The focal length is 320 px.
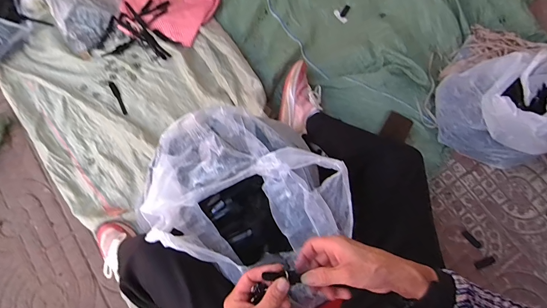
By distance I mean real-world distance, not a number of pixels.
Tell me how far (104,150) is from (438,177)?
1.022m

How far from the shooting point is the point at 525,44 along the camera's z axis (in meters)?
0.977

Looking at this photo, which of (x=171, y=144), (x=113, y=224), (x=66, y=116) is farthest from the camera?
(x=66, y=116)

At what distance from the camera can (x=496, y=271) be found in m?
0.910

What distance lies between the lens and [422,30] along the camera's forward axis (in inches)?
43.28

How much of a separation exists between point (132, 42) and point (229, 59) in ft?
1.186

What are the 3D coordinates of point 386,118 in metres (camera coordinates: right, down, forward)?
(0.358, -0.112, 1.018)

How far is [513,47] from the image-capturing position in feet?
3.202

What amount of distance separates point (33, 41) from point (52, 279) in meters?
0.781

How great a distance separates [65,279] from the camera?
0.882 meters

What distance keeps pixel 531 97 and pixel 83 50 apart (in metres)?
1.406

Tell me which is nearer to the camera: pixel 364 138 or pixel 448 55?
pixel 364 138

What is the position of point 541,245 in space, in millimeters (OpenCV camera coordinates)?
(790, 270, 943)

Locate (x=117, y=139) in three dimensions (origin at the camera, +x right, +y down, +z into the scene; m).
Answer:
(-0.475, -0.045, 0.986)

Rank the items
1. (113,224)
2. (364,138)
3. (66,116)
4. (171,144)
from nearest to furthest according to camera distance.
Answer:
(171,144) < (364,138) < (113,224) < (66,116)

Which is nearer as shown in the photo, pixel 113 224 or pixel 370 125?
pixel 113 224

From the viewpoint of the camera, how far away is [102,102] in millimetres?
1023

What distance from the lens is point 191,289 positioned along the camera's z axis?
1.553ft

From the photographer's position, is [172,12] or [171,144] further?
[172,12]

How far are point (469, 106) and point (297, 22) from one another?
0.614m

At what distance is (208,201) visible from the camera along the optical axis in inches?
23.29

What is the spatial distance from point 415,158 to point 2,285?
3.657ft

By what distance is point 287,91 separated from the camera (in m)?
0.954
